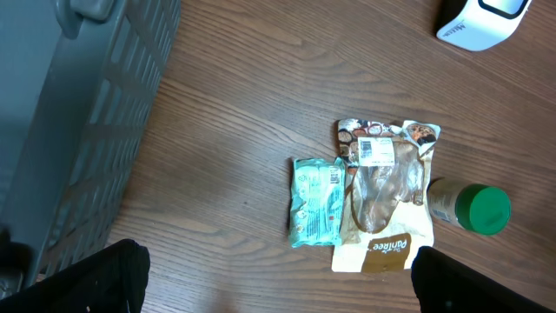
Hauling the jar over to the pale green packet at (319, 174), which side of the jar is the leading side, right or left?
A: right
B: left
B
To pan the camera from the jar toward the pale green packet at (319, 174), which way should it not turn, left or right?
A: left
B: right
B
